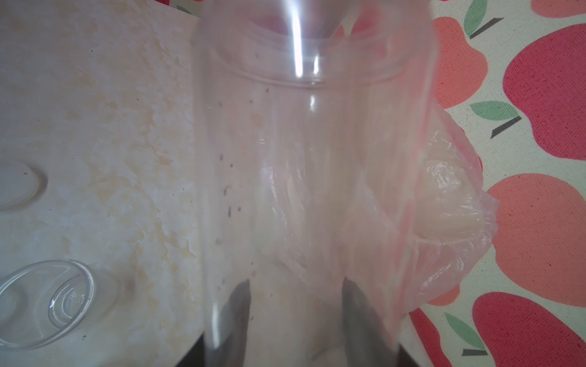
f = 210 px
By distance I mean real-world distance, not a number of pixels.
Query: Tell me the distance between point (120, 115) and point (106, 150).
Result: 6.1 cm.
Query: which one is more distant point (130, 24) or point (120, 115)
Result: Point (130, 24).
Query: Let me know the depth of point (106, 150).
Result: 29.8 cm.
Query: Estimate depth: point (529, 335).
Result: 34.4 cm.
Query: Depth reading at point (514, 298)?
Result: 35.5 cm.
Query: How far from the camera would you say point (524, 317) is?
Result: 34.7 cm.
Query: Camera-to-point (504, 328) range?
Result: 36.6 cm.
